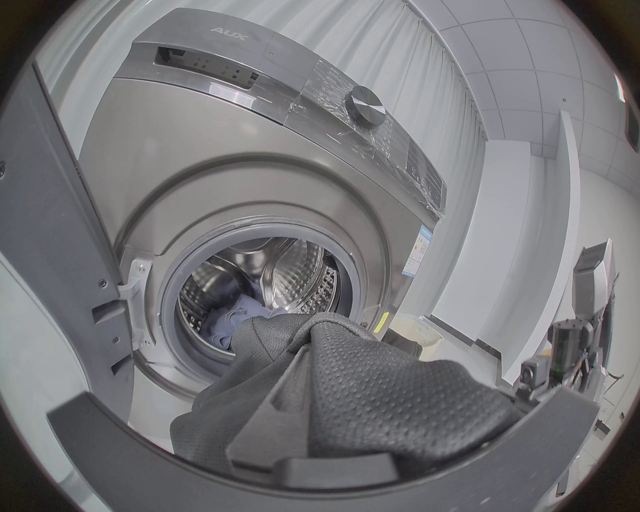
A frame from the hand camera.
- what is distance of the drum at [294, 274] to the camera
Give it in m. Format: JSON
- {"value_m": 0.577}
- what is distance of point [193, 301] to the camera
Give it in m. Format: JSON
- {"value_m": 0.465}
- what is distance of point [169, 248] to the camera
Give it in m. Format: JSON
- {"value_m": 0.152}
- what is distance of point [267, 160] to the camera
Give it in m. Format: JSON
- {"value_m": 0.167}
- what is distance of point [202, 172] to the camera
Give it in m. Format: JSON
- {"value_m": 0.144}
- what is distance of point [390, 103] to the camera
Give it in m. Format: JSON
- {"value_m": 0.804}
